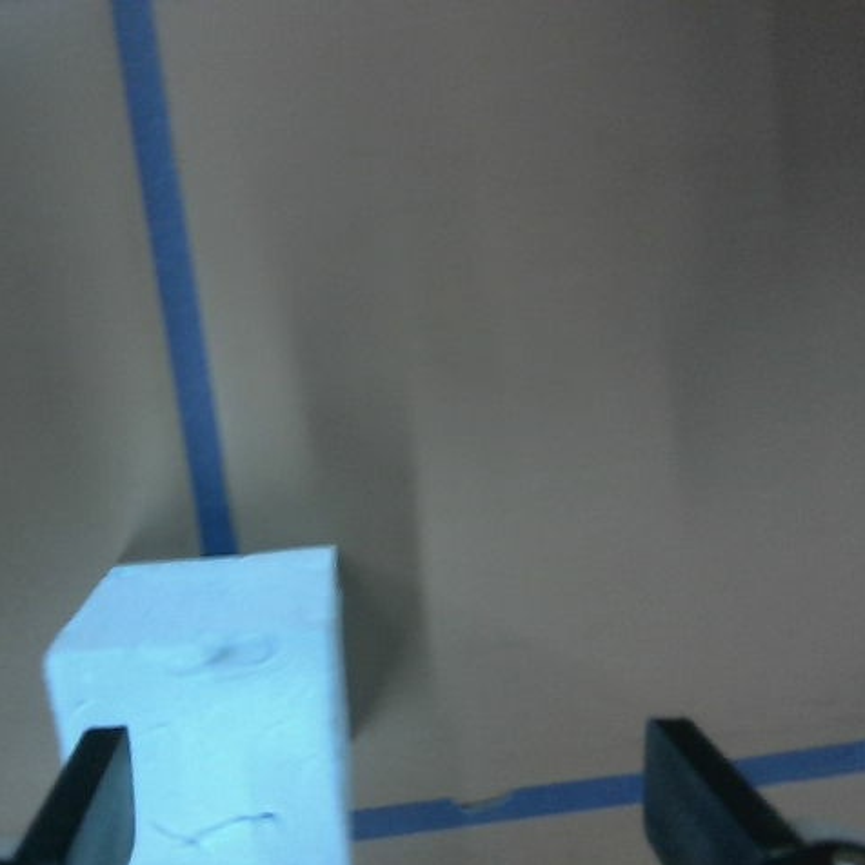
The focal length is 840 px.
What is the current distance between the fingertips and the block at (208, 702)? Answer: 0.038 m
